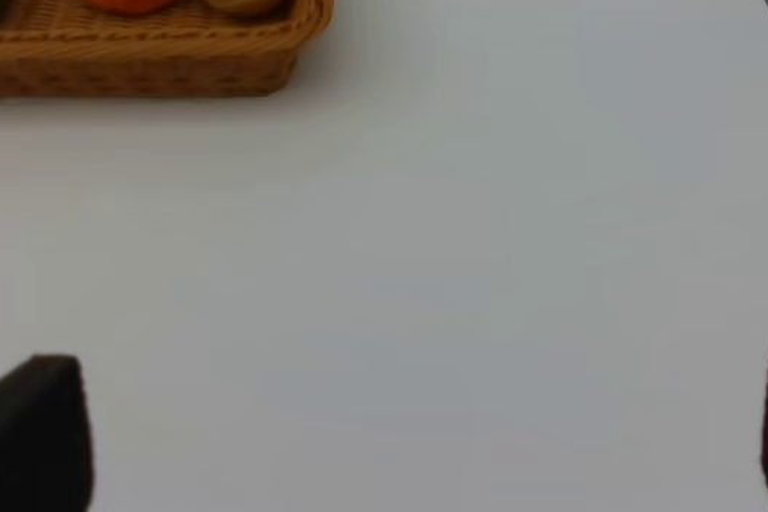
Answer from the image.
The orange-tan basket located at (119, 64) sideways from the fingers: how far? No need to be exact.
left by 6 inches
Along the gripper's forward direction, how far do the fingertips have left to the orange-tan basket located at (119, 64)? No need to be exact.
approximately 16 inches
